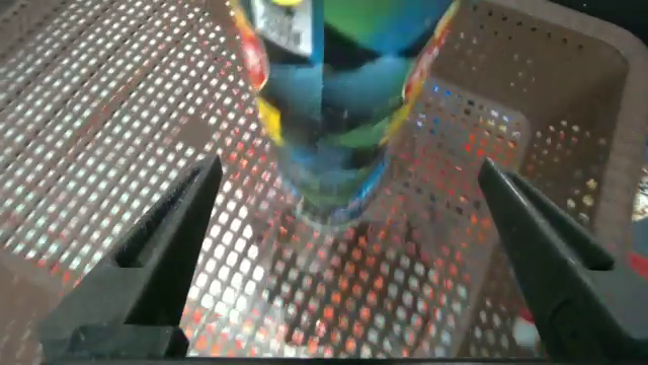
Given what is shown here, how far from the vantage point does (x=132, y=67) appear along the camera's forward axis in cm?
29.5

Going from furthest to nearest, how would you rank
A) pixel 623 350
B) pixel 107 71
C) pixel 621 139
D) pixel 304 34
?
pixel 107 71
pixel 621 139
pixel 304 34
pixel 623 350

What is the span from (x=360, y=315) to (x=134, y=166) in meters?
0.21

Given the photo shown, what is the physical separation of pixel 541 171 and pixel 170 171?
0.29 meters

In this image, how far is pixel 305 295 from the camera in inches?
9.50

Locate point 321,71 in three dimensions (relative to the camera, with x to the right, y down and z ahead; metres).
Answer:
(-0.001, -0.036, 0.102)

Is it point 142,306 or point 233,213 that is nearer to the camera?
point 142,306

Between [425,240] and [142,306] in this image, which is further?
[425,240]

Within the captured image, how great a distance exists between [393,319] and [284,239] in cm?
9.8

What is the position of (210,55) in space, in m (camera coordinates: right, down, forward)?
(-0.104, -0.121, 0.302)

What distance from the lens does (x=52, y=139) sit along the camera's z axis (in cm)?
27.5

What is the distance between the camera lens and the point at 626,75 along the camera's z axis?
0.742 feet

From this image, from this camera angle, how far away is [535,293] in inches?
3.70

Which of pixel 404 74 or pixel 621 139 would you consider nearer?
pixel 404 74

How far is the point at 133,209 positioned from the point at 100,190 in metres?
0.03

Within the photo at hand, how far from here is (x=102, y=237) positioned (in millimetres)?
250

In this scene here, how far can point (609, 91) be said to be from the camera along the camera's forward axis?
9.08 inches

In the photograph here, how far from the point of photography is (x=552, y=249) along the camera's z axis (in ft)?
0.28

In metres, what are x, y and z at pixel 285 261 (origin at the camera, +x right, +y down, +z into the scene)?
(-0.029, 0.055, 0.248)

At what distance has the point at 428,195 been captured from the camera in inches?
10.45

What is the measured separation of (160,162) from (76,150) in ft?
0.23

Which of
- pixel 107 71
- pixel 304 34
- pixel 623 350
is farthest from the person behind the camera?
pixel 107 71

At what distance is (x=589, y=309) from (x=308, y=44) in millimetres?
97
